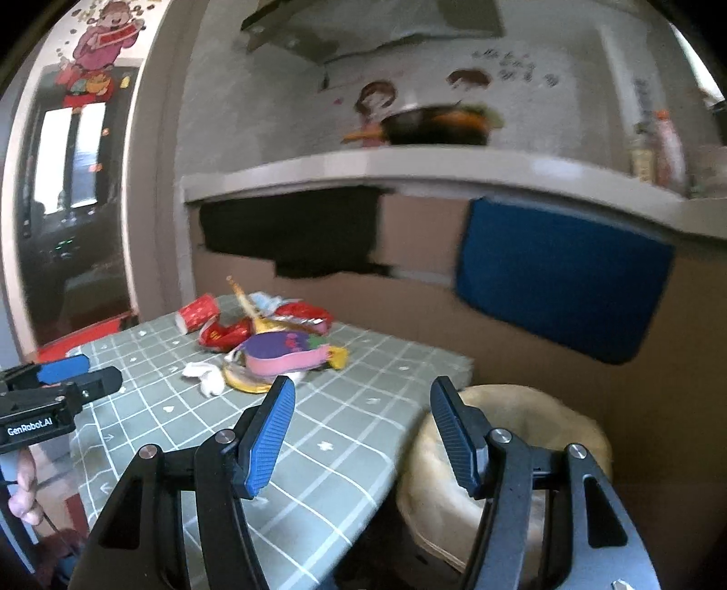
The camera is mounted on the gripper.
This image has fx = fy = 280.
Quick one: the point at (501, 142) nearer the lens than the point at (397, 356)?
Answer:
no
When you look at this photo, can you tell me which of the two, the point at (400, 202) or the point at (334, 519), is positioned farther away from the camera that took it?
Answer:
the point at (400, 202)
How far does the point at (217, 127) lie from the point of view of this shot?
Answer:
approximately 32.4in
